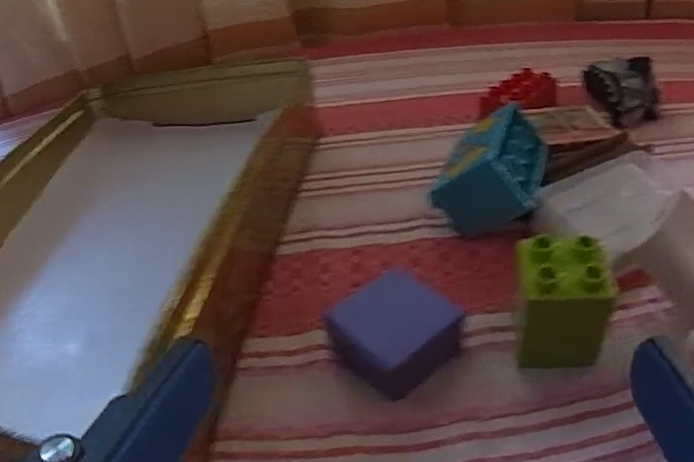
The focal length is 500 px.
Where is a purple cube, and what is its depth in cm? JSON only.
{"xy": [396, 332], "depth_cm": 17.3}
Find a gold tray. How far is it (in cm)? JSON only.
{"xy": [238, 259], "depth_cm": 19.3}
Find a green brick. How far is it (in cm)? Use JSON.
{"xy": [563, 300], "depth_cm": 15.8}
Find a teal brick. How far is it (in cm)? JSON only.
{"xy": [489, 171], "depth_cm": 21.7}
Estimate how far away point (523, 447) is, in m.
0.151
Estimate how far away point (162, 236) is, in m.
0.246
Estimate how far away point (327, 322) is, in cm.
18.1
